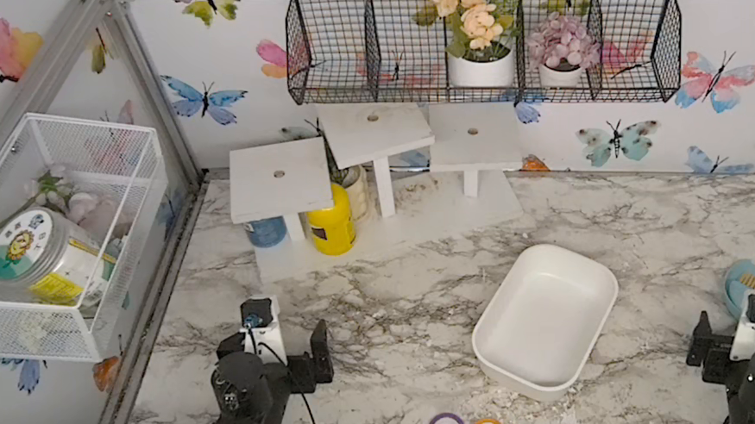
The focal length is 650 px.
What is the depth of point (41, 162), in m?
0.796
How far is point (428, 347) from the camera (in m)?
1.003
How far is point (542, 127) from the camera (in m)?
1.198
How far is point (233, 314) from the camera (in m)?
1.042
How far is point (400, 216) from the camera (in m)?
1.155
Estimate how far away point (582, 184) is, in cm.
122.5
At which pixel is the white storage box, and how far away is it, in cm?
(544, 325), 102.2 cm
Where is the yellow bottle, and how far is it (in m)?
(331, 231), 1.043 m
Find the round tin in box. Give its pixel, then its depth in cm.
(34, 244), 64.2 cm
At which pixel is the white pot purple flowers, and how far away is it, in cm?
(563, 46), 88.9 cm
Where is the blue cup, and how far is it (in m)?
(270, 232), 1.077 m
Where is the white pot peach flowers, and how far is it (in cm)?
(476, 10), 82.0 cm
